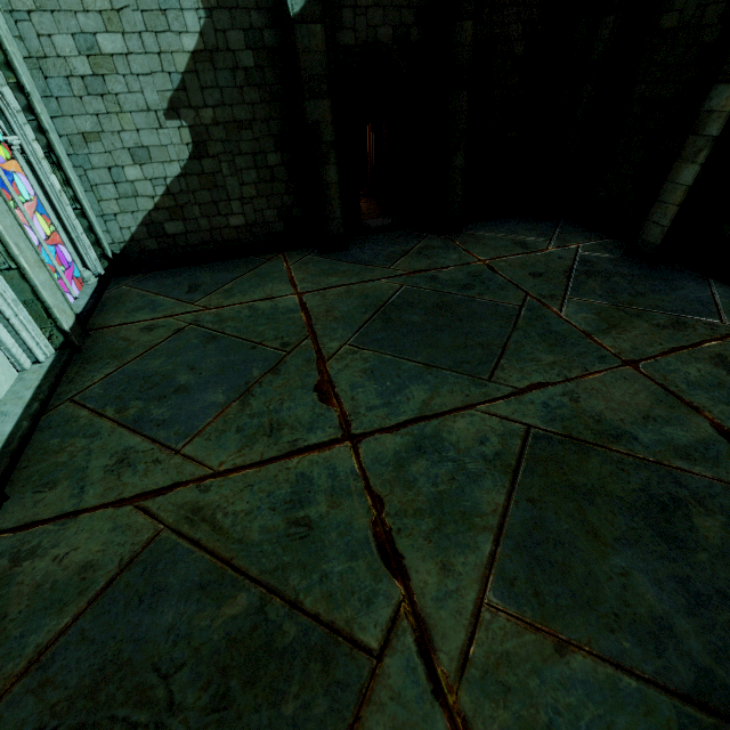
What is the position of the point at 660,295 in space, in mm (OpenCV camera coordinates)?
(5572, -1299, 6871)

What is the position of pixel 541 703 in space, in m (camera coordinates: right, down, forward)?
(1.24, 2.38, 2.57)

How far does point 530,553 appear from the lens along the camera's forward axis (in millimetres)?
3355

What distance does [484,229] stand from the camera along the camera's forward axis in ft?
32.8

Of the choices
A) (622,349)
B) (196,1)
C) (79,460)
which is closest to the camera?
(79,460)

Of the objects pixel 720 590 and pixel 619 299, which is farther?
pixel 619 299

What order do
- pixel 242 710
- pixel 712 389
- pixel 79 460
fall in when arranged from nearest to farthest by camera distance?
1. pixel 242 710
2. pixel 79 460
3. pixel 712 389

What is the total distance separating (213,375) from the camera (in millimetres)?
5547

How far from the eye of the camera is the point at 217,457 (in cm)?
434

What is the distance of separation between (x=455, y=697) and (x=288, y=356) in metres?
4.51

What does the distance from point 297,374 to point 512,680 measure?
4.13 m

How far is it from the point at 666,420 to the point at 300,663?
15.9 ft

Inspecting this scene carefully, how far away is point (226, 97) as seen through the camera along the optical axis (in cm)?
758

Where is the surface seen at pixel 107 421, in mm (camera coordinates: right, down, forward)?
(-3441, 755, 4883)

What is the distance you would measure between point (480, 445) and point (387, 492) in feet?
4.20

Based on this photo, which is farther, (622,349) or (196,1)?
(196,1)

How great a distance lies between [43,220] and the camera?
7.25 m

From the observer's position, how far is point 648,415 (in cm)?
459

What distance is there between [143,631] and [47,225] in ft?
25.9

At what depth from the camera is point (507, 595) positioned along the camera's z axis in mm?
3096

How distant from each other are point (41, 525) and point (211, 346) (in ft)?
10.5

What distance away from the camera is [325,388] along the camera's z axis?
524cm

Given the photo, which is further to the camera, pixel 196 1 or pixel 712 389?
pixel 196 1
